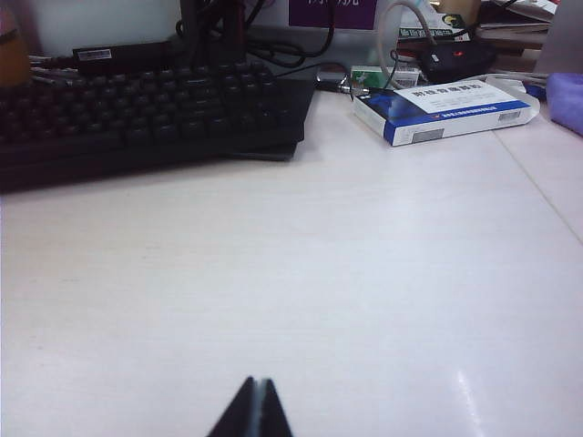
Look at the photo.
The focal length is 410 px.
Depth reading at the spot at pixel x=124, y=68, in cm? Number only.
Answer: 53.6
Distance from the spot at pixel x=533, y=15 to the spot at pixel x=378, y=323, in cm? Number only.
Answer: 56.3
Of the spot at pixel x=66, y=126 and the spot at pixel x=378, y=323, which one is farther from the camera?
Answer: spot at pixel x=66, y=126
